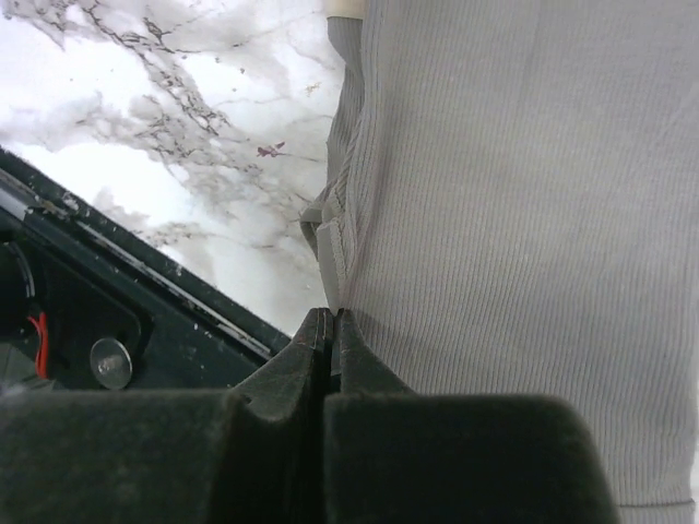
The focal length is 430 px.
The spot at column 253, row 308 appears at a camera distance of 215 mm.
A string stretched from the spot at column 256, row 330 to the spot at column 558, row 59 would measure 178 mm.
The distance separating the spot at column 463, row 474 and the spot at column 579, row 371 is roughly 156 mm.
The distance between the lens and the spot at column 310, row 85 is 190 mm.
